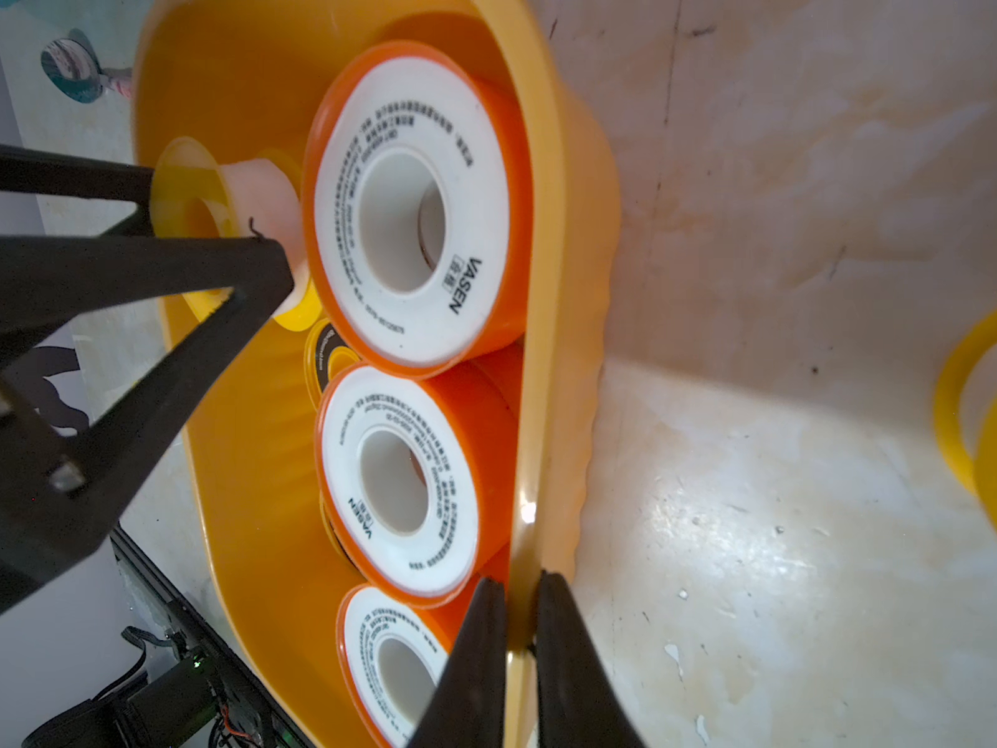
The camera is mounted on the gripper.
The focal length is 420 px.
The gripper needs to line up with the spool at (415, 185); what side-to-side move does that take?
3.0 centimeters to the left

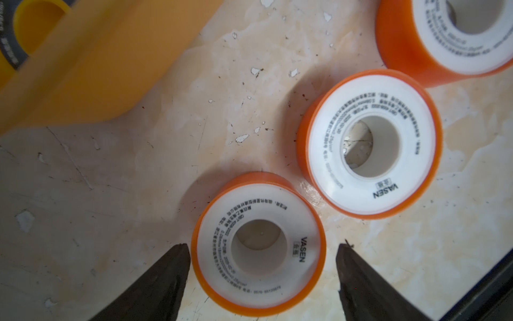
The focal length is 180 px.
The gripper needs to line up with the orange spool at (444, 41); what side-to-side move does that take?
9.1 centimeters to the right

